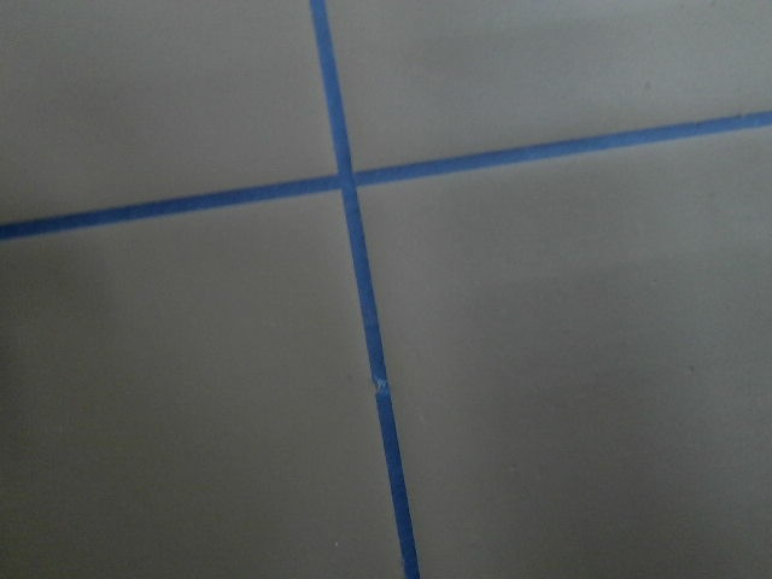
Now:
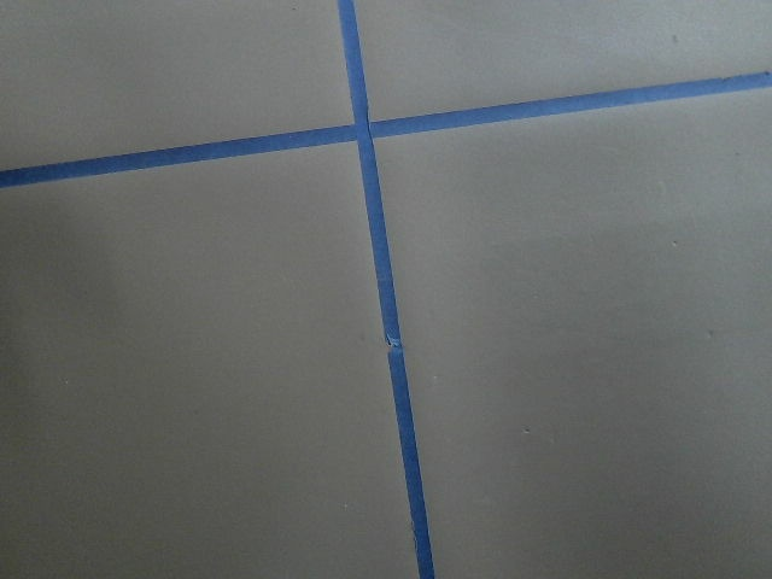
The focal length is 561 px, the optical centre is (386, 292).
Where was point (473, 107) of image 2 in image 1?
[453, 156]
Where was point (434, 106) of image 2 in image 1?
[416, 155]
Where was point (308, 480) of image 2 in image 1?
[299, 520]
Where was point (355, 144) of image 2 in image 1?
[339, 193]
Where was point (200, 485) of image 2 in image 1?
[194, 526]
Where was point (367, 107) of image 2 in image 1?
[350, 158]
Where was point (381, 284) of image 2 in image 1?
[368, 327]
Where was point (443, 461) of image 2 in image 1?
[431, 499]
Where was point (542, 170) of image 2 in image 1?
[521, 214]
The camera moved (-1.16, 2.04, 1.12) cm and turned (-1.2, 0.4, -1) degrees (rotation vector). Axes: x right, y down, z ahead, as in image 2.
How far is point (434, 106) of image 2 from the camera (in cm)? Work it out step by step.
Match in image 1: (416, 155)
Lens distortion: small
Without the rotation = (416, 155) rotated by (1.2, -0.4, 1) degrees = (415, 143)
Shift in y = 143 - 106 = 37 px
Pixels from centre = 143 - 292 = -149 px
Depth = (focal length * move down - pixels from centre * move ahead) / shift = (561 * 2.04 - (-149) * 1.12) / 37 = (1144.44 - (-166.88)) / 37 = 1311.32 / 37 = 35.4 cm
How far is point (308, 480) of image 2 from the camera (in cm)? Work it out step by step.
Match in image 1: (299, 520)
Lens distortion: small
Without the rotation = (299, 520) rotated by (1.2, -0.4, 1) degrees = (292, 505)
Shift in y = 505 - 480 = 25 px
Pixels from centre = 505 - 292 = 213 px
Depth = (focal length * move down - pixels from centre * move ahead) / shift = (561 * 2.04 - 213 * 1.12) / 25 = (1144.44 - 238.56) / 25 = 905.88 / 25 = 36.2 cm
